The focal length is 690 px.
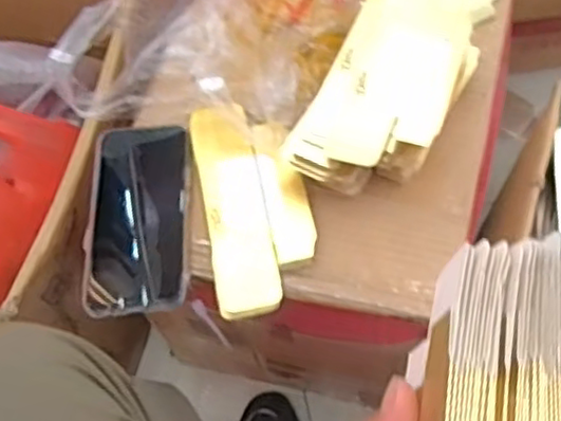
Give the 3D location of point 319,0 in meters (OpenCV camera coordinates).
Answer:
(0.038, -0.197, 0.643)

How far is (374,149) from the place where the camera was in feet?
1.685

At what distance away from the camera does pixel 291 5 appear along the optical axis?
0.635m

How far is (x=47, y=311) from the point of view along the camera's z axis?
0.626m

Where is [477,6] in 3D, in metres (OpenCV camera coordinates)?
(0.193, -0.200, 0.650)

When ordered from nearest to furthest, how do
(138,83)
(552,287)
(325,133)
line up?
(552,287) → (325,133) → (138,83)

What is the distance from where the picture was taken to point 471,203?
0.565m

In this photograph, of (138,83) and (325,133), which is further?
(138,83)

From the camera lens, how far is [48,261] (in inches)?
24.55

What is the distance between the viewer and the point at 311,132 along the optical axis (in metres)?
0.528

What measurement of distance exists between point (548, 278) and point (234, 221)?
1.043 ft

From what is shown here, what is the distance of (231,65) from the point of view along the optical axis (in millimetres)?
591

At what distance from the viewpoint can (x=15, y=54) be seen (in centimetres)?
66.9

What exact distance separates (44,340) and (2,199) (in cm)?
28.7

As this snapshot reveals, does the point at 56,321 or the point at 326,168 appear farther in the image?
the point at 56,321

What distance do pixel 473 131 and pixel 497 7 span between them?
0.146 m

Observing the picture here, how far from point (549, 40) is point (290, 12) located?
46.5 cm

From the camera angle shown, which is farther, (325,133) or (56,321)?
(56,321)

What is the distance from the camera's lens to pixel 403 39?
21.74 inches

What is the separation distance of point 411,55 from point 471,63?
75 millimetres

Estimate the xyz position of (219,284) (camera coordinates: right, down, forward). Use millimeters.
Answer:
(-44, 56, 543)

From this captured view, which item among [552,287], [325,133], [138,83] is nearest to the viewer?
[552,287]

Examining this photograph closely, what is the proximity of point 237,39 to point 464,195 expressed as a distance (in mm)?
232
